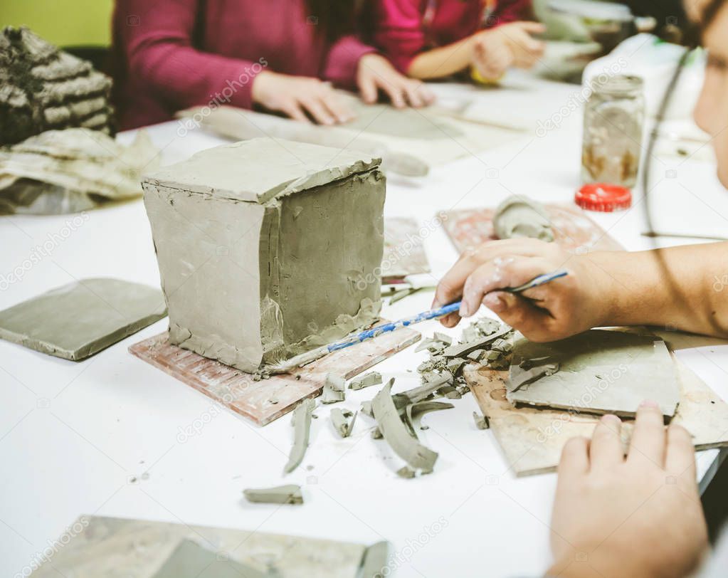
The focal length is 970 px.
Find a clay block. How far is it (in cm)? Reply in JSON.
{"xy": [266, 248], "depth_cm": 55.8}
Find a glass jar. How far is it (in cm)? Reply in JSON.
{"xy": [613, 132], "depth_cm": 84.3}
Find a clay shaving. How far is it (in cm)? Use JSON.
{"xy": [299, 434], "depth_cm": 53.9}
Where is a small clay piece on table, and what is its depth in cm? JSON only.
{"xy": [595, 373], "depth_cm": 55.6}
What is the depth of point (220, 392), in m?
0.574
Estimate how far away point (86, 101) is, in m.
0.901
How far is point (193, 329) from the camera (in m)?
0.611
